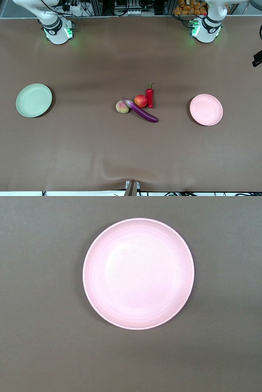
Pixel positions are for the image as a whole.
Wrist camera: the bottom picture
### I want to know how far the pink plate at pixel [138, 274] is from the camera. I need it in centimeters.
58.9 centimeters.

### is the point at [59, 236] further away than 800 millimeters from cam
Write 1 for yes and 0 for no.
0

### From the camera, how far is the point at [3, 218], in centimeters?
56.1 centimeters.

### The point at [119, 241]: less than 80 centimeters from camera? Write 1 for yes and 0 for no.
1

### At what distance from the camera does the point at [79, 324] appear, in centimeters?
59.8 centimeters.

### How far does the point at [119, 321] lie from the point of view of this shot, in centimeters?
58.6 centimeters.

